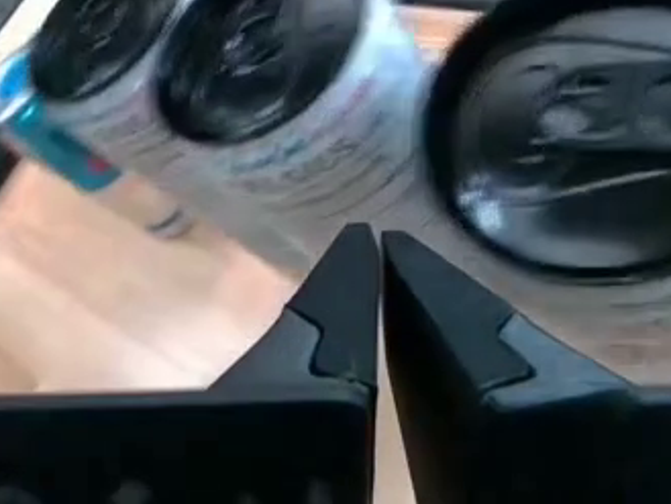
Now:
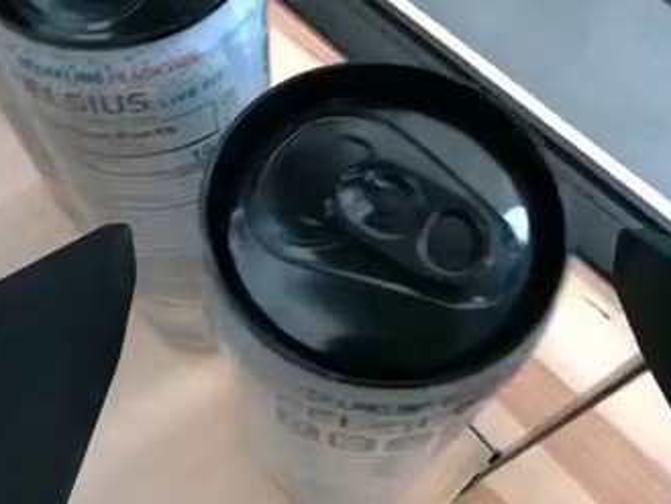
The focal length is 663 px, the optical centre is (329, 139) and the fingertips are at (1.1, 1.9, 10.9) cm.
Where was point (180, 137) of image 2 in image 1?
[393, 160]
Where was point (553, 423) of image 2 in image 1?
out of view
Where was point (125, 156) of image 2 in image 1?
[358, 201]
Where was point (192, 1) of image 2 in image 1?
[337, 38]
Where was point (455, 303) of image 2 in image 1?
out of view
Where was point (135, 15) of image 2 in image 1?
[300, 78]
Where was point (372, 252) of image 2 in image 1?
[604, 155]
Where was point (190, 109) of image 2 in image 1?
[388, 130]
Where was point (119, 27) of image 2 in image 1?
[292, 97]
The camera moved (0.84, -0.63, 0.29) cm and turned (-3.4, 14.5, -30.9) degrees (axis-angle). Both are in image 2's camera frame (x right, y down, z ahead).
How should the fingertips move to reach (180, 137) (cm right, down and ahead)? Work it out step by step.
In image 1: (393, 160)
Lens distortion: small
Without the rotation = (393, 160) rotated by (3.4, -14.5, 30.9) degrees = (223, 108)
Disparity in x = 223 - 180 = 43 px
Pixels from centre = 223 - 329 = -106 px
Depth = (focal length · move right - pixels from centre · move ahead) / disparity = (663 · 0.84 - (-106) · 0.29) / 43 = (556.92 - (-30.74)) / 43 = 587.66 / 43 = 13.7 cm
Right of the camera = (x - centre x) · depth / focal length = (180 - 329) · 13.7 / 663 = -3.1 cm
Down from the camera = (y - centre y) · depth / focal length = (137 - 139) · 13.7 / 663 = 0.0 cm
From the fingertips = (right, down, depth) - fingertips = (-3.1, 0.0, 13.7) - (1.1, 1.9, 10.9) = (-4.2, -1.9, 2.8) cm
If I closed now, would that point be between the fingertips? no
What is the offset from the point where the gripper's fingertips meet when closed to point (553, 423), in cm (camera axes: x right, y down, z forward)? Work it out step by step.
In image 1: out of view, so can't triangulate
Depth ≈ 27.4 cm
Right of the camera = (x - centre x) · depth / focal length = (553 - 329) · 27.4 / 663 = 9.3 cm
Down from the camera = (y - centre y) · depth / focal length = (423 - 139) · 27.4 / 663 = 11.7 cm
From the fingertips = (right, down, depth) - fingertips = (9.3, 11.7, 27.4) - (1.1, 1.9, 10.9) = (8.2, 9.8, 16.5) cm
If I closed now, would that point be between the fingertips? no
